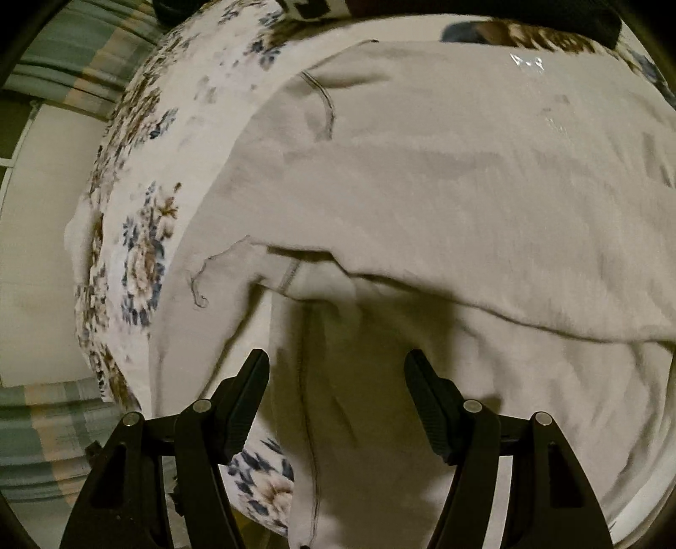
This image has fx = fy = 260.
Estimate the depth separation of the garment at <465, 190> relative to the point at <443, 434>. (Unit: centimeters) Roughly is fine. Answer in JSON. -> {"value_cm": 6}
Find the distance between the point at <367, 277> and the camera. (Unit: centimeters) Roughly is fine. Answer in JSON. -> {"value_cm": 15}
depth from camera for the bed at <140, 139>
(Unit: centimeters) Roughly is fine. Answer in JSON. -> {"value_cm": 36}
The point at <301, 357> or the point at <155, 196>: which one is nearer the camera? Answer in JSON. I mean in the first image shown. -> {"value": "point at <301, 357>"}
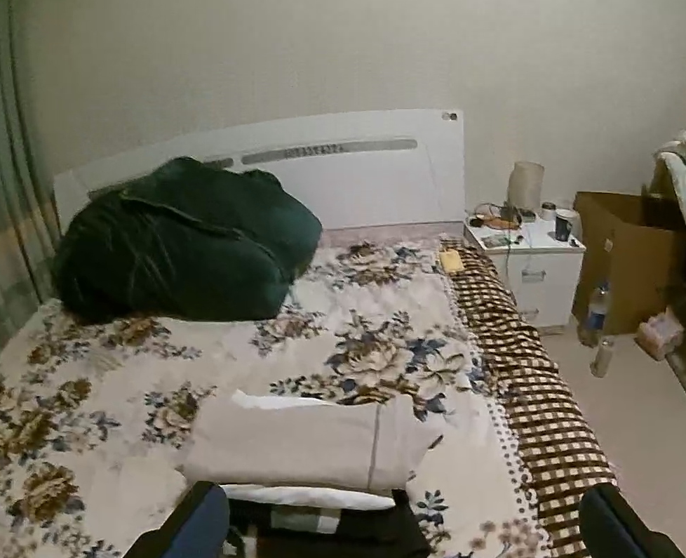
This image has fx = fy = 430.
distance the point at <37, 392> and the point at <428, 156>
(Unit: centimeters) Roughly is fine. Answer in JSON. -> {"value_cm": 147}
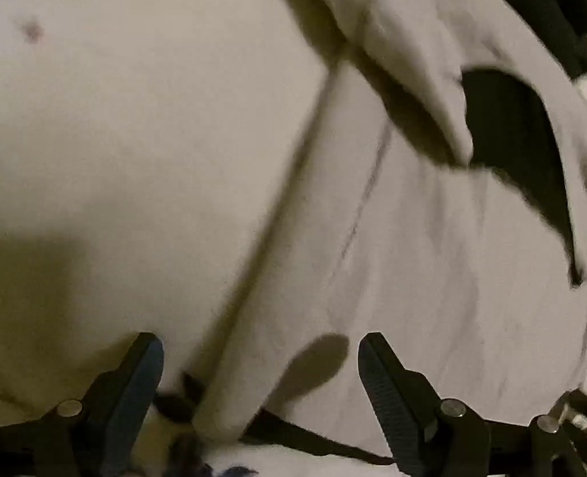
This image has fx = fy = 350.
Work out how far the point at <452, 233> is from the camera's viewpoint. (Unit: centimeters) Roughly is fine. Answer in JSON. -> {"value_cm": 15}
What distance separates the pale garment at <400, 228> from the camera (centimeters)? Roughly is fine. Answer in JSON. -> {"value_cm": 14}
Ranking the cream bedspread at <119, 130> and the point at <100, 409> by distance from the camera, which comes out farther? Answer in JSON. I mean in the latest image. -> {"value": "cream bedspread at <119, 130>"}
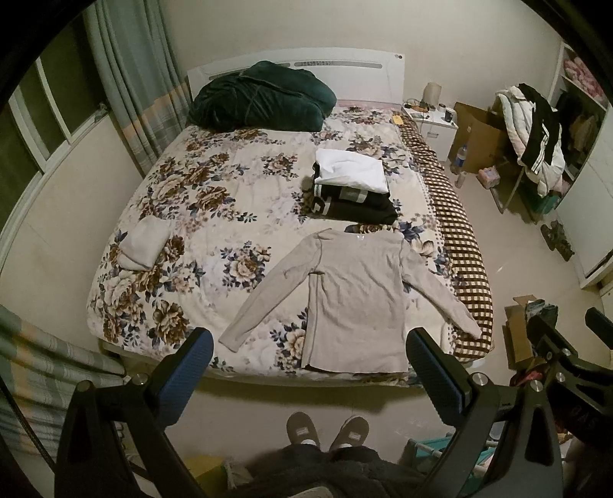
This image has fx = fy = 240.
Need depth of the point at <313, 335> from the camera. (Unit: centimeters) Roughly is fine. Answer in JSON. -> {"value_cm": 63}
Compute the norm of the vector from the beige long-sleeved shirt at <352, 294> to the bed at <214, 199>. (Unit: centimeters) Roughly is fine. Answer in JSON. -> {"value_cm": 67}
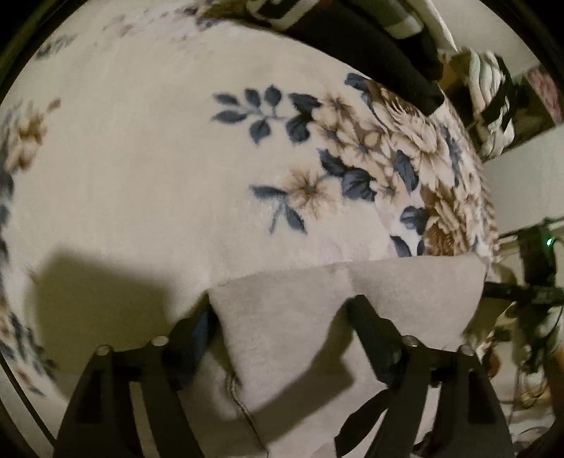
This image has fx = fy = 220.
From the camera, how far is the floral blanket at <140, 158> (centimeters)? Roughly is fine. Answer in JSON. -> {"value_cm": 9}
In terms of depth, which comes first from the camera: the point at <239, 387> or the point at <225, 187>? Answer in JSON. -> {"value": "point at <239, 387>"}
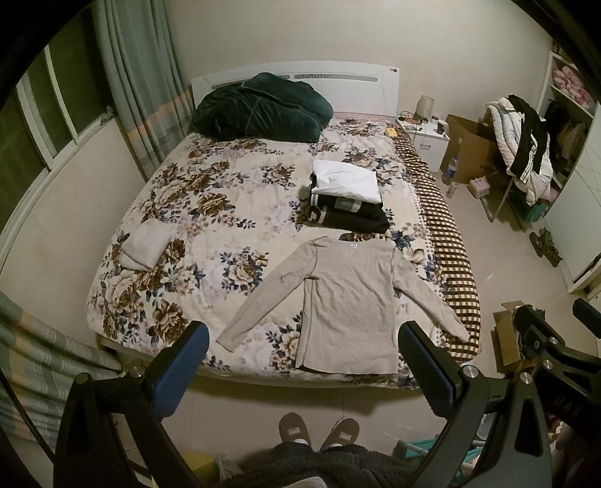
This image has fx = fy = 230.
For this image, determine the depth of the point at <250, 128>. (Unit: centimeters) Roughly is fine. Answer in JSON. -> {"value_cm": 121}
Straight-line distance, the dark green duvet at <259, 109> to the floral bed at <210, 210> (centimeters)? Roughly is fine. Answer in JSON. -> {"value_cm": 72}
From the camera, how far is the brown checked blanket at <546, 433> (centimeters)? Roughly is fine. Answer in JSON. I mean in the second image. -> {"value_cm": 65}
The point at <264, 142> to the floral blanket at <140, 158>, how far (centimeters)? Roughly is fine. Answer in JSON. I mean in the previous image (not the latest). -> {"value_cm": 7}
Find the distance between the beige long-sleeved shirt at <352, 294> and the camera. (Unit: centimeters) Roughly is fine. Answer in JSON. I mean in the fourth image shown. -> {"value_cm": 67}
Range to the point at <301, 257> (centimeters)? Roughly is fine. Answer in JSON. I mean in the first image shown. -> {"value_cm": 17}
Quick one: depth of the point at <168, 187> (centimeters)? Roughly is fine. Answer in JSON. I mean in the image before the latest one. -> {"value_cm": 9}
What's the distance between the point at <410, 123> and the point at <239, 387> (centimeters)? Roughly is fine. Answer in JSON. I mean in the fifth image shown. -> {"value_cm": 30}
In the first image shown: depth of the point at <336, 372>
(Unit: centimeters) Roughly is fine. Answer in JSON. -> {"value_cm": 16}
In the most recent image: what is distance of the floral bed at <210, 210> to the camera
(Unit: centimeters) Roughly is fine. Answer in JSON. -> {"value_cm": 93}
